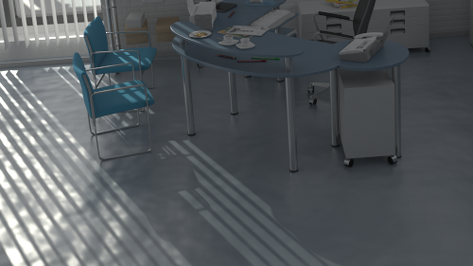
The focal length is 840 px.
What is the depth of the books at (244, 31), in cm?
658.9
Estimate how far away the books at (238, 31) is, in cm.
657.5
